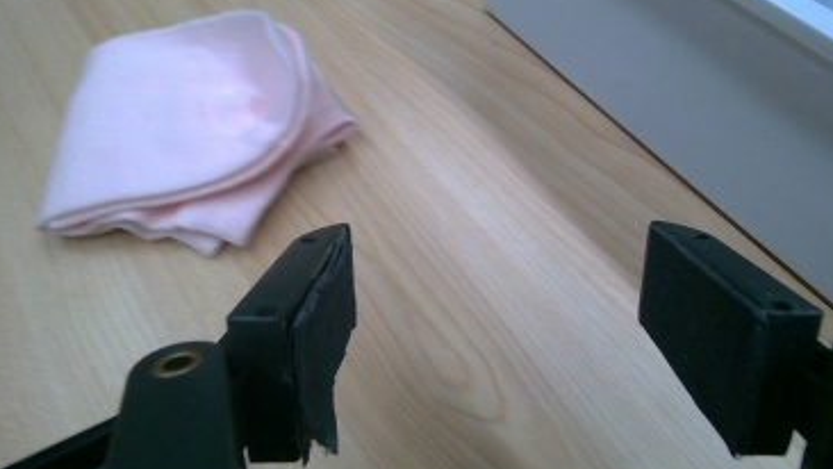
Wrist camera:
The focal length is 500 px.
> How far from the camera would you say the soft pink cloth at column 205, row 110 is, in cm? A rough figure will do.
Its depth is about 18 cm.
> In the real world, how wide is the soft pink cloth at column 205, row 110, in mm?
Something like 94 mm.
